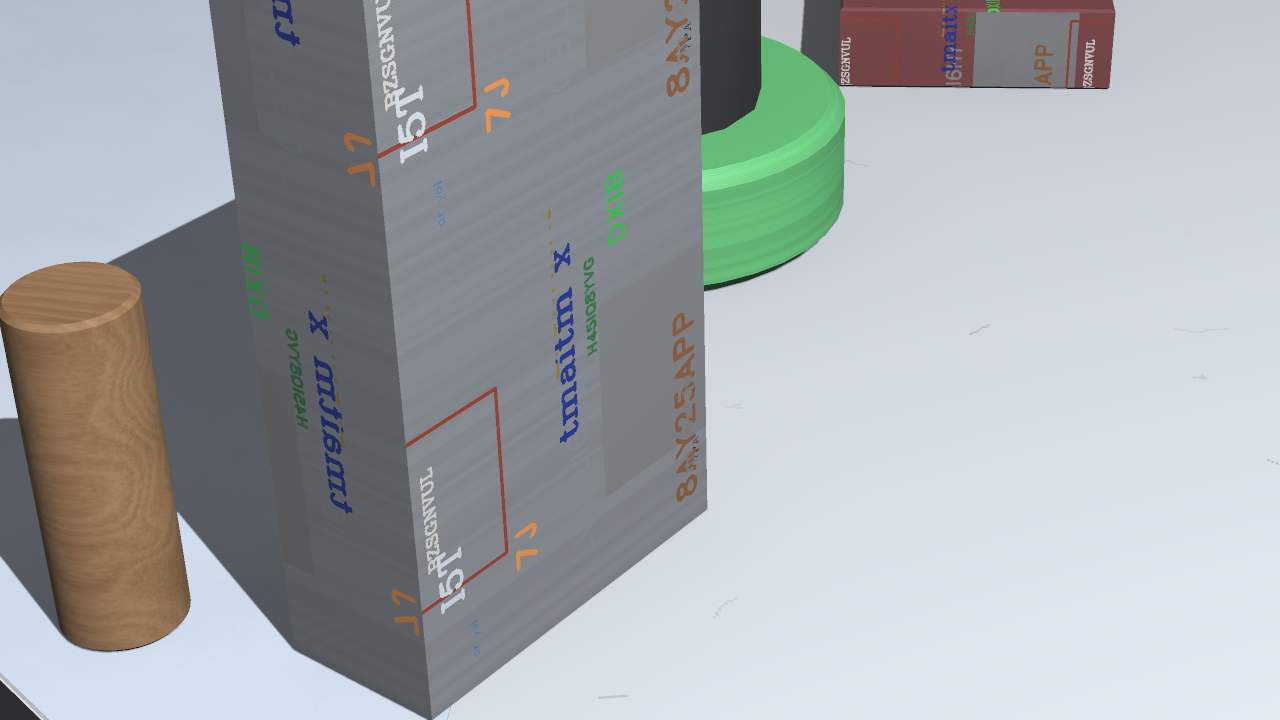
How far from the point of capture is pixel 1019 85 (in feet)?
2.313

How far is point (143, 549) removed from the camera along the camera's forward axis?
0.465m

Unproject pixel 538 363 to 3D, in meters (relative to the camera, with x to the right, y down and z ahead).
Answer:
(-0.020, 0.001, 0.444)

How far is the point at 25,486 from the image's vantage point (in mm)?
529

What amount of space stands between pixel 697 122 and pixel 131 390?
0.124m

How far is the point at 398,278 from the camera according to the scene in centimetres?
40.3

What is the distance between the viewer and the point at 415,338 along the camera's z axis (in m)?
0.412

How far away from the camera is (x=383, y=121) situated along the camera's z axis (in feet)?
1.271

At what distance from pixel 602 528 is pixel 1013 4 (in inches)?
11.27

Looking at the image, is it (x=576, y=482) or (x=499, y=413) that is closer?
(x=499, y=413)

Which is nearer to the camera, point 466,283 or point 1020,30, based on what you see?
point 466,283

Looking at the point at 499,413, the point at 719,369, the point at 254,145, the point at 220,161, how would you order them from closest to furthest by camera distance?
the point at 254,145, the point at 499,413, the point at 719,369, the point at 220,161

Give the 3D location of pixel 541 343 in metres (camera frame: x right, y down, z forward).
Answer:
(-0.019, -0.003, 0.443)

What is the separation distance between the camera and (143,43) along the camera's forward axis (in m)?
0.756

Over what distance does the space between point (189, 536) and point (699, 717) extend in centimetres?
13.0

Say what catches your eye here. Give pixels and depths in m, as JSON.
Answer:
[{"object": "cylinder", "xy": [96, 453], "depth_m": 0.449}]

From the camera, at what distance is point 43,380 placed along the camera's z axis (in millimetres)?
441

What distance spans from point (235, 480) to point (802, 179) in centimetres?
17.0
